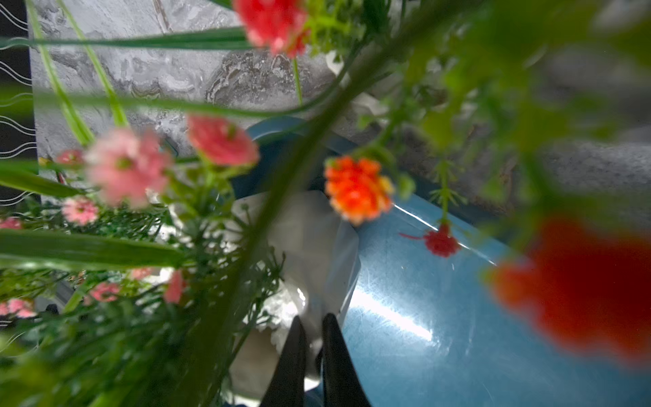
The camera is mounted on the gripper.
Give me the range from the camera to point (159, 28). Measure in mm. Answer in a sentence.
The range from the camera to point (159, 28) is 231 mm.
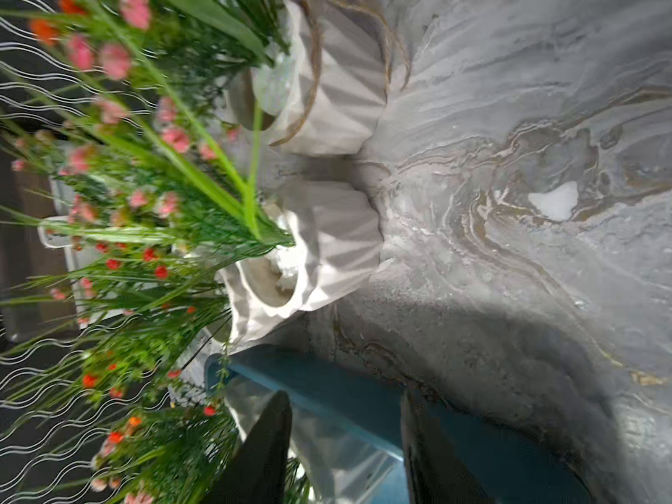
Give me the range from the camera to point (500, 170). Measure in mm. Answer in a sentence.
The range from the camera to point (500, 170) is 160 mm.
